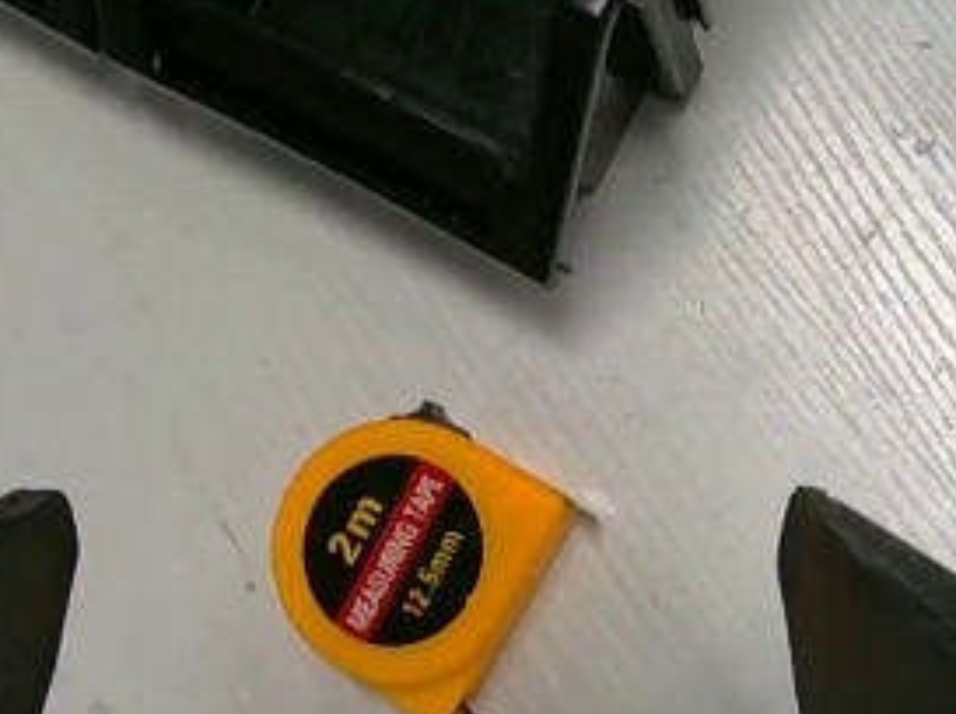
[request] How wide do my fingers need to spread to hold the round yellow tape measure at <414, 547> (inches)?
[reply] about 2.2 in
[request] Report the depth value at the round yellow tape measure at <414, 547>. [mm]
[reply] about 287 mm
